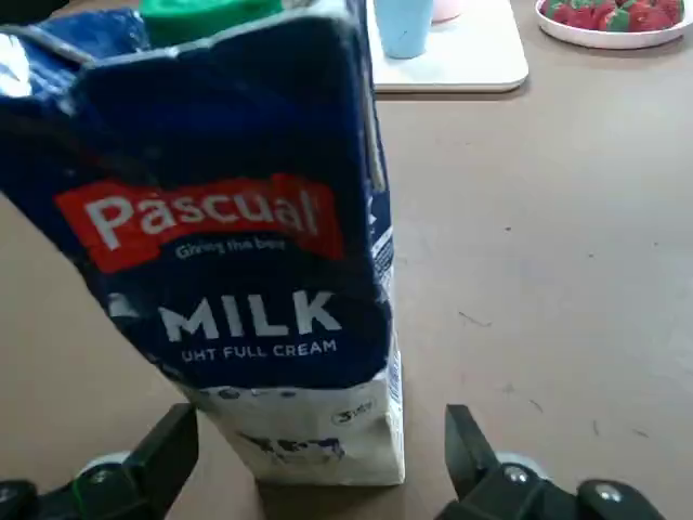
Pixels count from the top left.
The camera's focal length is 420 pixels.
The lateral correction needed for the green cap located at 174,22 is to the left.
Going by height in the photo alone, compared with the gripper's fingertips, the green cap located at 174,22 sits higher.
